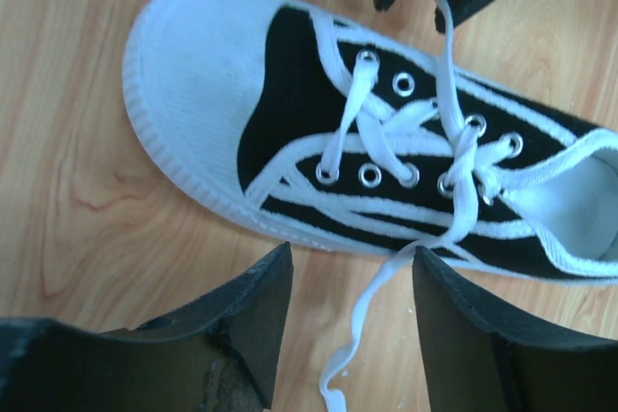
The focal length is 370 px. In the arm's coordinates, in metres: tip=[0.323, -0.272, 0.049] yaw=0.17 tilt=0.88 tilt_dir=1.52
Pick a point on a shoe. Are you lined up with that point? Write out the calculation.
Shoe: pixel (350, 146)
Going straight down, the gripper lands at: (352, 253)
Offset right in the image ≈ -0.005 m
Offset up in the image ≈ 0.040 m
Image right, in the arm's axes = (cos(yaw), sin(yaw)) = (cos(0.17), sin(0.17)) = (0.986, 0.169)
Image up, in the arm's axes = (-sin(yaw), cos(yaw)) = (-0.169, 0.986)
Move = offset right × image right + offset up × image up = -0.005 × (0.986, 0.169) + 0.040 × (-0.169, 0.986) = (-0.012, 0.039) m
Goal = tip + move = (0.323, -0.272) + (-0.012, 0.039) = (0.311, -0.233) m
Length of the move = √((-0.012)² + 0.039²) = 0.041 m
Lined up (within 0.02 m)? 0.041 ≥ 0.02, so no
